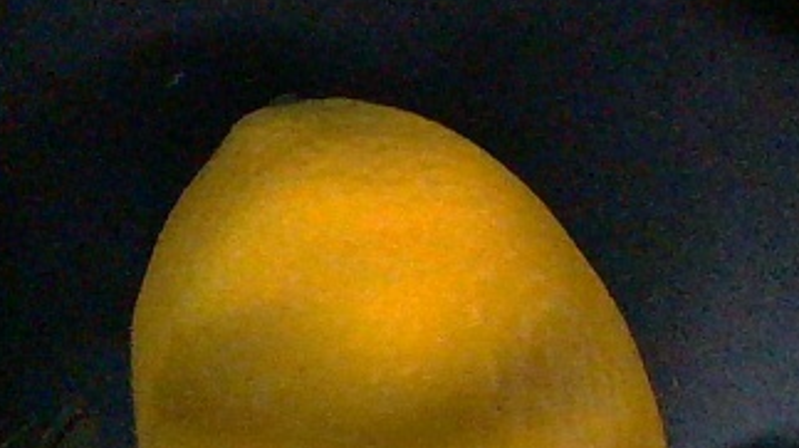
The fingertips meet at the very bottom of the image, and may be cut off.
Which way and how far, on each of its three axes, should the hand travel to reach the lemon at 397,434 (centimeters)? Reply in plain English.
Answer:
1.0 centimeters left, 0.1 centimeters up and 0.0 centimeters back, gripper frame.
